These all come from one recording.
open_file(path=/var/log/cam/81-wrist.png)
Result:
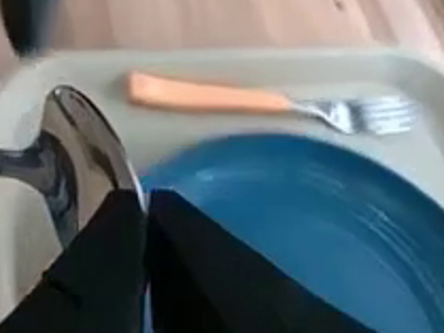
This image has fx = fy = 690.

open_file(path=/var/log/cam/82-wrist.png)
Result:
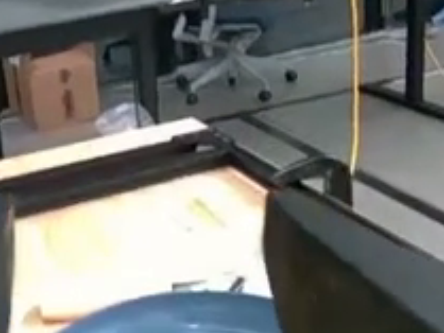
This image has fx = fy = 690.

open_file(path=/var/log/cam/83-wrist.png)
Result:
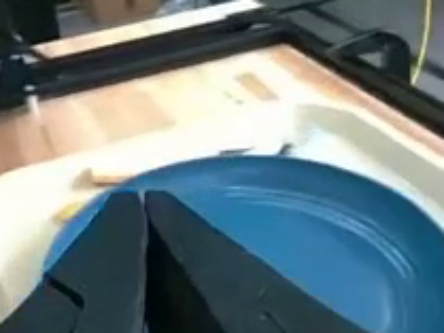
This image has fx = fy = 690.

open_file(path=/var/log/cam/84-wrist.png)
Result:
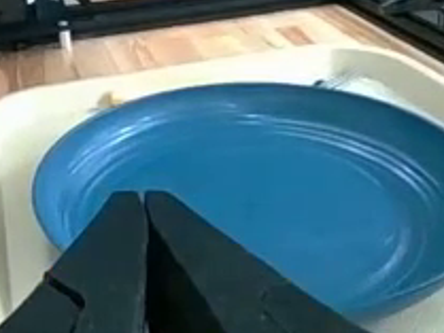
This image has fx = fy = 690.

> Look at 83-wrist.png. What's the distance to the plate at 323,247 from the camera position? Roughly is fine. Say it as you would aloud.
Four hundred ninety-eight millimetres.
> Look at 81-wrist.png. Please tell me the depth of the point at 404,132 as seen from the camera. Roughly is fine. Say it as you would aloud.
Five hundred twenty-three millimetres.
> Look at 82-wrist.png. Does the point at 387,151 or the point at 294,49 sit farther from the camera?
The point at 294,49.
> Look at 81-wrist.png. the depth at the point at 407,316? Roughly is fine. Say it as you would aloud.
Four hundred forty millimetres.
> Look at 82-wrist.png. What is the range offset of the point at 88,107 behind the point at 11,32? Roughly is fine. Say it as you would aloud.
Two thousand four hundred thirty-six millimetres.
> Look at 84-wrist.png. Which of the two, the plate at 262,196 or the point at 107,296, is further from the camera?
The plate at 262,196.
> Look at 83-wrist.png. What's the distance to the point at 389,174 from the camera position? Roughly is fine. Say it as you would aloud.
Five hundred seventy-seven millimetres.
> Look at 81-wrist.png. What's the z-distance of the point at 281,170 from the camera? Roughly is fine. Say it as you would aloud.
Four hundred forty-six millimetres.
